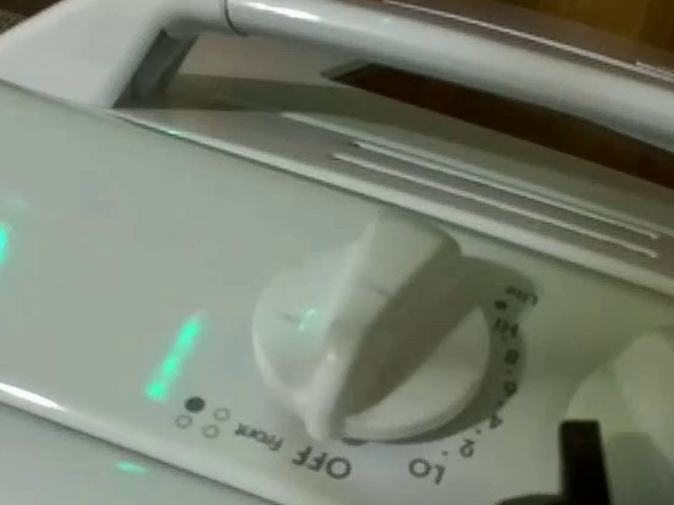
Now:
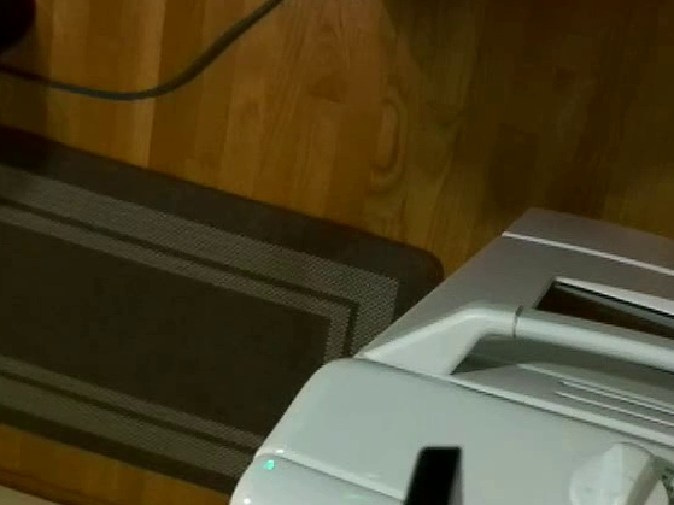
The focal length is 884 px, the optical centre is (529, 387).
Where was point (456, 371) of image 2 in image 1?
[128, 102]
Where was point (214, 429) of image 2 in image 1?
hidden
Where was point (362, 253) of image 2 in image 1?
hidden
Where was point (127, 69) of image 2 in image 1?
out of view
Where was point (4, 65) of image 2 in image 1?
out of view
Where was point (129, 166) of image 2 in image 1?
out of view
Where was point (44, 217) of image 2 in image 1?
out of view
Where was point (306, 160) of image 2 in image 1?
out of view
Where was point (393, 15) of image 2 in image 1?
out of view
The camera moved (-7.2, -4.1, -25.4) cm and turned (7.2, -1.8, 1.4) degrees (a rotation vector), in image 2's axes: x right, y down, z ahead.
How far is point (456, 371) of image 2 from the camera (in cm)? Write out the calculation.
Match in image 1: (128, 102)
Lens distortion: small
Without the rotation = (128, 102) rotated by (-7.2, 1.8, -1.4) degrees = (167, 232)
Disparity in x = 167 - 456 = -289 px
Pixels from centre = 167 - 529 = -362 px
Depth = (focal length · move right - pixels from centre · move ahead) / disparity = (884 · (-7.2) - (-362) · (-25.4)) / (-289) = (-6364.8 - 9194.8) / (-289) = -15559.6 / (-289) = 53.8 cm
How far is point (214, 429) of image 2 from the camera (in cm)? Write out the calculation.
Match in image 1: hidden, so can't triangulate
Depth ≈ 147.1 cm
